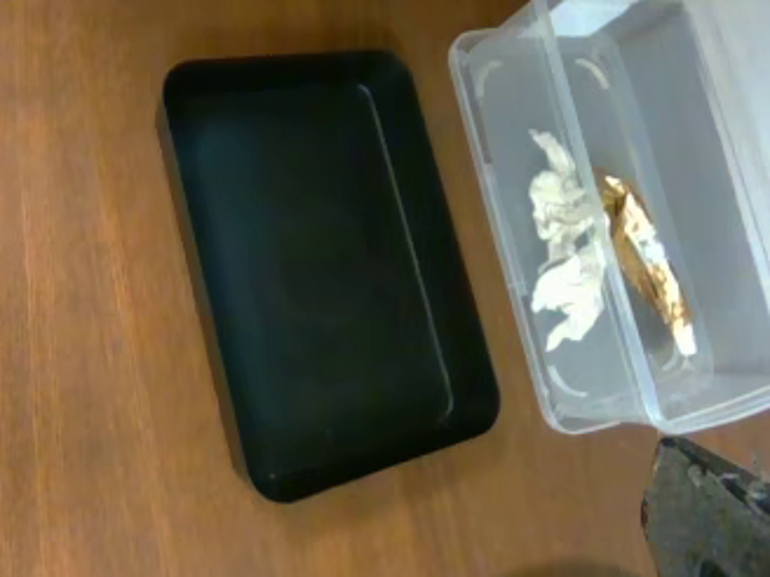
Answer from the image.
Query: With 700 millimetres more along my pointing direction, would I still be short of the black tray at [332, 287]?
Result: no
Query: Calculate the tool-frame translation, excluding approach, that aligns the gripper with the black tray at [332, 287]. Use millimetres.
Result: right 32 millimetres, down 198 millimetres
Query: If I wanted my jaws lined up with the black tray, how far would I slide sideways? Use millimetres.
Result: right 32 millimetres
